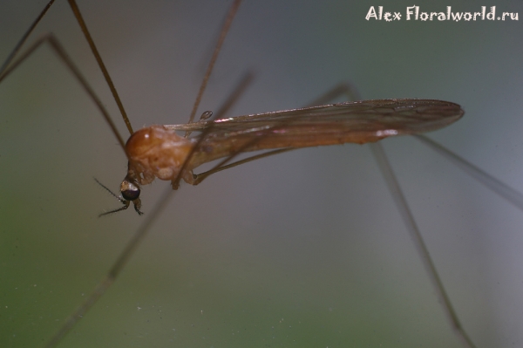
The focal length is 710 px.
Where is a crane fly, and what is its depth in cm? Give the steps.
Location: (274, 133)
Edges: (130, 160), (457, 105)
Span in the image = sqrt((457 - 130)^2 + (160 - 105)^2) = 332 px
Actual span ≈ 1.4 cm
Distance = focal length * actual span / span in the image = 710 * 1.4 / 332 = 3.0 cm
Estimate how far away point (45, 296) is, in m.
0.028
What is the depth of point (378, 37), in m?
0.036
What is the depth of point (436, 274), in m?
0.031
